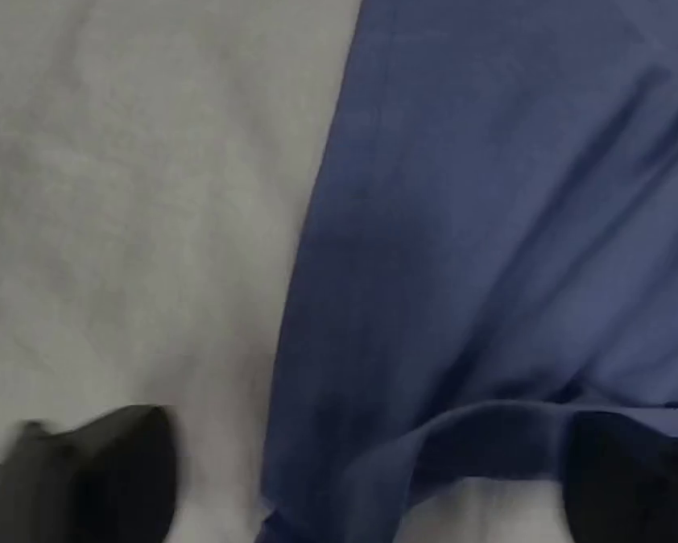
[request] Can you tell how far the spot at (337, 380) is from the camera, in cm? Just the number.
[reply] 13.8
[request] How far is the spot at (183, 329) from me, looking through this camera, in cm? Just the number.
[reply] 15.0
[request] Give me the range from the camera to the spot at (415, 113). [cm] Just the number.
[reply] 19.0
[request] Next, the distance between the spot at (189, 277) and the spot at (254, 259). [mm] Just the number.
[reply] 24
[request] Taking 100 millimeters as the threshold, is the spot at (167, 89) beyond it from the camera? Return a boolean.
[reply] True
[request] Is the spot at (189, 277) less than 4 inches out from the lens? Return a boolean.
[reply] False
